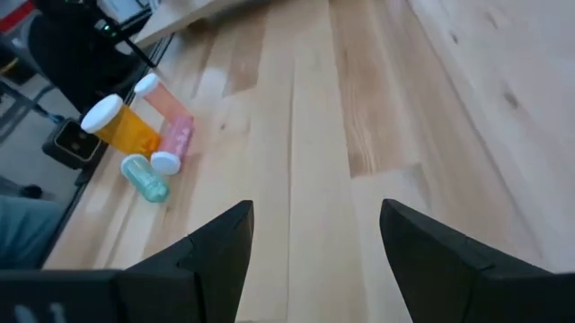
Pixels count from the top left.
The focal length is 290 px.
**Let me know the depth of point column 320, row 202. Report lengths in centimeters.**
About 19.2 cm.

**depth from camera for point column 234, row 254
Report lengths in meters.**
About 0.080 m.

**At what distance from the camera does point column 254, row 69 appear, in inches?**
About 13.2 in.

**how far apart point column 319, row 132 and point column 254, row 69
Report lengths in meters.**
About 0.149 m.

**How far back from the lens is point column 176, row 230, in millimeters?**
About 235 mm.

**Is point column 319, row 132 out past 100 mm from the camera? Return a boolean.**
True

